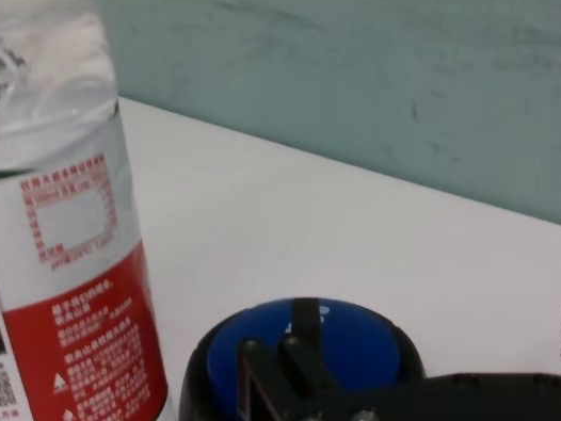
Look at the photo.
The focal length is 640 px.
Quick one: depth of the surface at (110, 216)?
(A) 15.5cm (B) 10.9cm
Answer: (A)
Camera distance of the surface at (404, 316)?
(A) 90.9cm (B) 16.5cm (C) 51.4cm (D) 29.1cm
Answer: (D)
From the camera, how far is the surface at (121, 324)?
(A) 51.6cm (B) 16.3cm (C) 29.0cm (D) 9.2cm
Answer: (B)
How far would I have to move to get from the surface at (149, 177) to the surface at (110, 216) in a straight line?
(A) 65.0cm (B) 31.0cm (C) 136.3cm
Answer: (B)
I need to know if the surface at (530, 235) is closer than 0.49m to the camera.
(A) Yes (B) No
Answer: (A)
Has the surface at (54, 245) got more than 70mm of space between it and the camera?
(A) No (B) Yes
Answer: (B)
